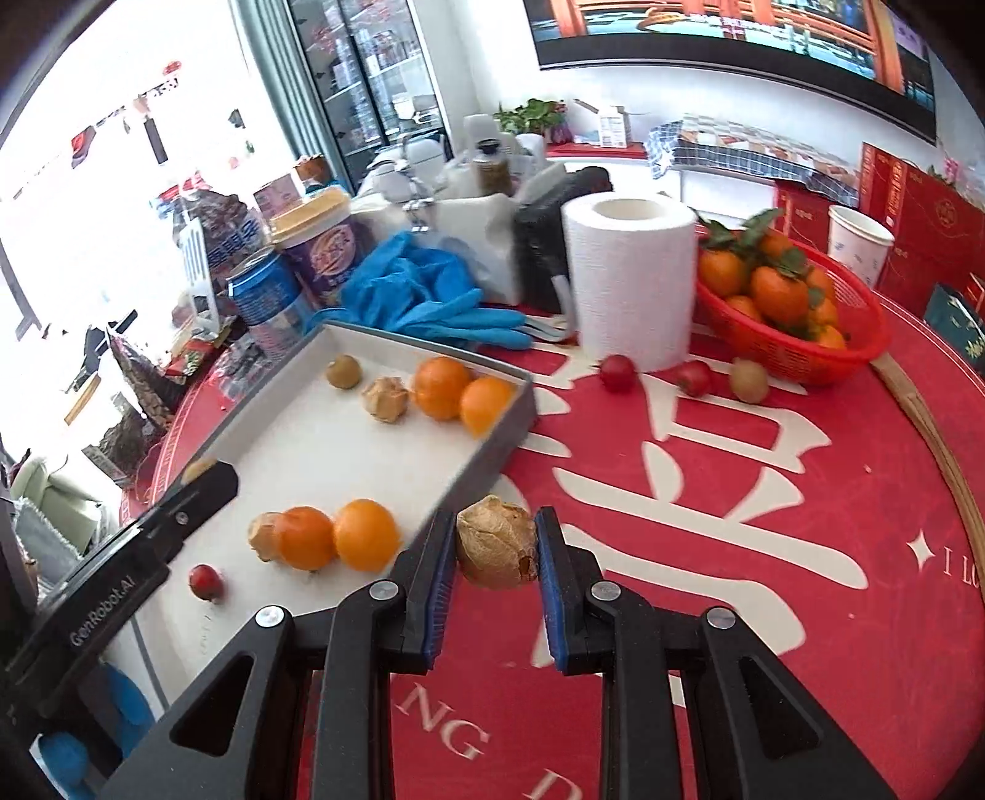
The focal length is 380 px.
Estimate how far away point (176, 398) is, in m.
0.379
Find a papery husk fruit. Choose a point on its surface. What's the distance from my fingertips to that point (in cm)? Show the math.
Where the fingertips would meet: pixel (499, 525), depth ≈ 12.9 cm
Papery husk fruit: pixel (497, 542), depth ≈ 10.0 cm
Ahead = object depth - fingertip depth = 10.0 - 12.9 = -2.9 cm
Right of the fingertips ≈ -0.1 cm
Down from the fingertips ≈ -0.3 cm
Straight-line distance = sqrt(ahead^2 + right^2 + down^2) = sqrt((-2.9)^2 + (-0.1)^2 + (-0.3)^2) = 2.9 cm
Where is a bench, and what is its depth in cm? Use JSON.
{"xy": [739, 524], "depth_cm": 15.3}
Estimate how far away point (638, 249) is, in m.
0.169
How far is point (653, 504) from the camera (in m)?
0.172
